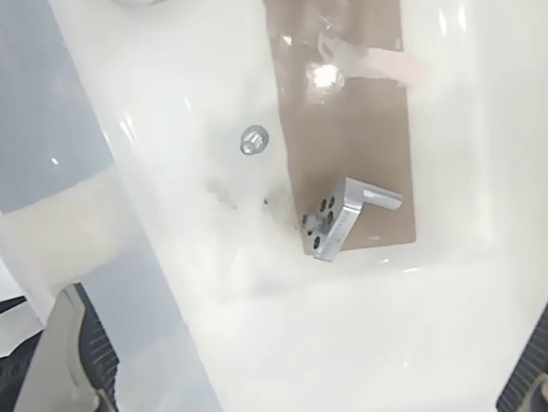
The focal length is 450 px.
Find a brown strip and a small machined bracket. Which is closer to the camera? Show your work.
Brown strip: at (337, 17), depth: about 19.8 cm
Small machined bracket: at (341, 217), depth: about 21.9 cm
Compare the depths: 19.8 < 21.9
Closer: brown strip
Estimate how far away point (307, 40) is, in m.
0.202
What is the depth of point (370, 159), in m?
0.229
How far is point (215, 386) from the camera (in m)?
0.309
